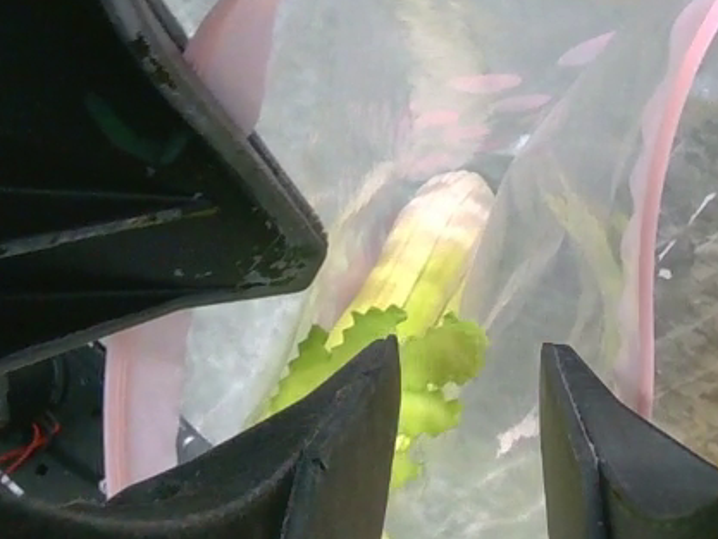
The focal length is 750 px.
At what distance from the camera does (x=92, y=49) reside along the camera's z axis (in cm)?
10.1

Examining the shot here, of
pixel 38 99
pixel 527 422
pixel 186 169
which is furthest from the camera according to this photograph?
pixel 527 422

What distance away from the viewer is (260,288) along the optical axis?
0.508 ft

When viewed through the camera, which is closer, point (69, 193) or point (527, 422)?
point (69, 193)

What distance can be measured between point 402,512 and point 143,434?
295mm

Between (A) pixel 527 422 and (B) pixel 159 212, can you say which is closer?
(B) pixel 159 212

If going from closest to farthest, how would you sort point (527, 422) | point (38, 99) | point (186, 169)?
point (38, 99) → point (186, 169) → point (527, 422)

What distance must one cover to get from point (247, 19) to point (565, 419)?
76 mm

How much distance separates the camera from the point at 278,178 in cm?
14.0

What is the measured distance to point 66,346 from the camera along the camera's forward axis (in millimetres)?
132

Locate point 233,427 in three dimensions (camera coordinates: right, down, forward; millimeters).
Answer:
(-70, 92, 455)

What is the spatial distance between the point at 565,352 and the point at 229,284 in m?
0.07

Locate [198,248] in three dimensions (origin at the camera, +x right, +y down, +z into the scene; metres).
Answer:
(-0.027, -0.004, 0.138)

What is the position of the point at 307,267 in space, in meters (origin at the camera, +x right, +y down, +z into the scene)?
(-0.010, 0.000, 0.158)

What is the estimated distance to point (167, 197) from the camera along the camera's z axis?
0.13 m

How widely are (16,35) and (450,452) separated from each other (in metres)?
0.38

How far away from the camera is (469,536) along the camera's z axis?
1.400 feet

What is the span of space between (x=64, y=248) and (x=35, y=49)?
0.115 feet

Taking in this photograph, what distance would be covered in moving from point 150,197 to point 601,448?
79 millimetres

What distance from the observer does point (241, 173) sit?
0.417 feet

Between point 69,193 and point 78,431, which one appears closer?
point 69,193

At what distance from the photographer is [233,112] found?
0.414 ft

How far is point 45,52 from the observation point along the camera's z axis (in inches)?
3.88
